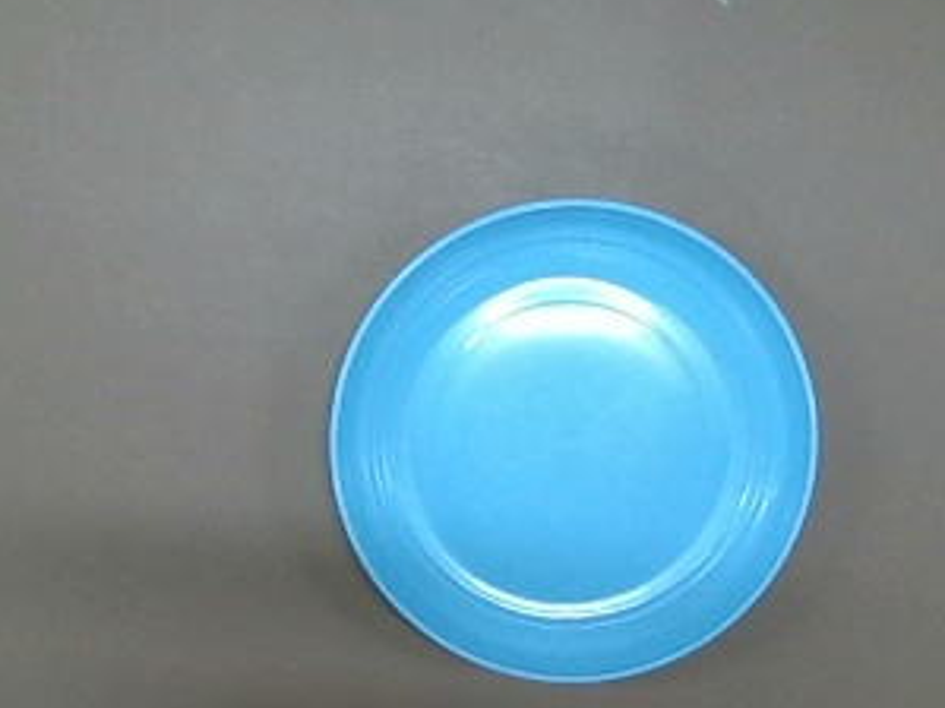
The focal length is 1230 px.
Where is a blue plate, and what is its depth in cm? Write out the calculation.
Pixel: (576, 421)
Endpoints: (403, 272), (743, 612)
Size in the image = sqrt((743 - 403)^2 + (612 - 272)^2) = 481 px
Actual size ≈ 19.9 cm
Depth = focal length * actual size / size in the image = 1230 * 19.9 / 481 = 50.9 cm
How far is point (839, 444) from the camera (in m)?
0.523
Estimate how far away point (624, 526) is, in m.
0.520
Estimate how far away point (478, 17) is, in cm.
50.8
